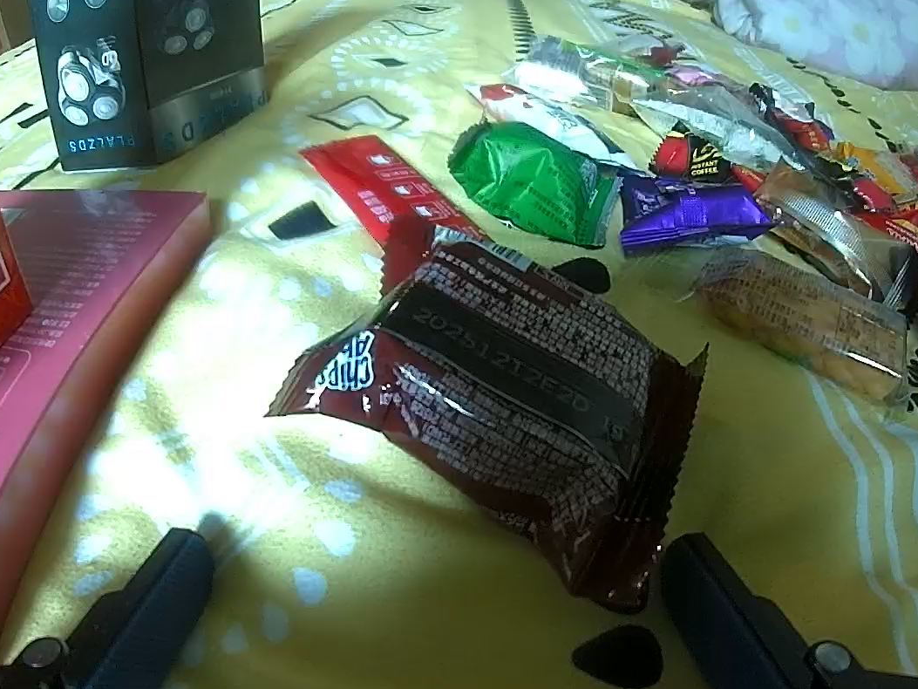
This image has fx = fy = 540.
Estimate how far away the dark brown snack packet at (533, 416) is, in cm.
12.0
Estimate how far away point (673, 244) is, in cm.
17.5
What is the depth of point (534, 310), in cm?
12.8
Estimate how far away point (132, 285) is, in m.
0.142
